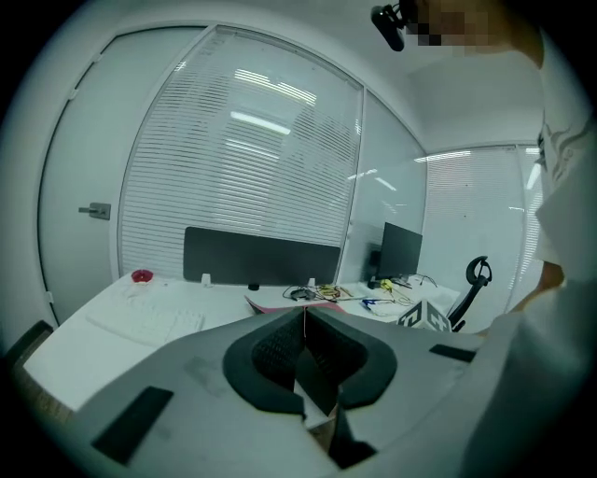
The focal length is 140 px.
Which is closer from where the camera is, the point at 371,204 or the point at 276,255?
the point at 276,255

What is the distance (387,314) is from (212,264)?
31.51 inches

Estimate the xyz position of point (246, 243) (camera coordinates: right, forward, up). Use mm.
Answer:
(-235, 588, -19)

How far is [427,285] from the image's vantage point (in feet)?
3.660

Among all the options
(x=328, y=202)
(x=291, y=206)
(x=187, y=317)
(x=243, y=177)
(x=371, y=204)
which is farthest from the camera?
(x=371, y=204)

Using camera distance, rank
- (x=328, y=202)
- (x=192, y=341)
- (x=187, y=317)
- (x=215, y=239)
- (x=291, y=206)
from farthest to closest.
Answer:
(x=328, y=202) > (x=291, y=206) > (x=215, y=239) > (x=187, y=317) > (x=192, y=341)

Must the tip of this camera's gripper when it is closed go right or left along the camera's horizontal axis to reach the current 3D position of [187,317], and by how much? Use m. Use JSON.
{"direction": "left", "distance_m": 0.326}

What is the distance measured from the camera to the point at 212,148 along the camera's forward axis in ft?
1.632

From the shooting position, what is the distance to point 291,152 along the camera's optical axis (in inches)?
25.74

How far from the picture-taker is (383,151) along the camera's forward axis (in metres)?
0.942

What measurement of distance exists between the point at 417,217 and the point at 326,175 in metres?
1.299

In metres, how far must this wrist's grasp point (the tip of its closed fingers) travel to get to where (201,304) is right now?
0.491

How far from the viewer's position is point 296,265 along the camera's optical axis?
0.707m

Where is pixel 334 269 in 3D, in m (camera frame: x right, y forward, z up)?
(0.200, 0.819, -0.183)

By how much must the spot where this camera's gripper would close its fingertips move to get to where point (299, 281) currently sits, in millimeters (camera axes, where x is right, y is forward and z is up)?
(-14, 623, -175)

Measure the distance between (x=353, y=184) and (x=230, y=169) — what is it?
71.4 cm

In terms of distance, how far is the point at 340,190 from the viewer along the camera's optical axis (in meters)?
0.814

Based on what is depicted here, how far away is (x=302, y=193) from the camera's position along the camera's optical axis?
0.715m

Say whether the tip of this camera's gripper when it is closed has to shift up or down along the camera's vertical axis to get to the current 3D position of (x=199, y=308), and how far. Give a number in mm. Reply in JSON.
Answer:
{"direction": "down", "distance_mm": 178}

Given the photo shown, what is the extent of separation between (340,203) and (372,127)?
2.410 feet

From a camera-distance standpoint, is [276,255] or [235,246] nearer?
[235,246]

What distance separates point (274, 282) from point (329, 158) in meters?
0.754

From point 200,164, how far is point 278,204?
402 mm

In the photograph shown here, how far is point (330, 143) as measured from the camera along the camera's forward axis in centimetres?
73.9

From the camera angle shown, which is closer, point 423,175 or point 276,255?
point 276,255

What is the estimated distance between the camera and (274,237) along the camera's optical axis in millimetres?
688

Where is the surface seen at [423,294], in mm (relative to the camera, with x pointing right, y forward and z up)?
(954, 856, -437)
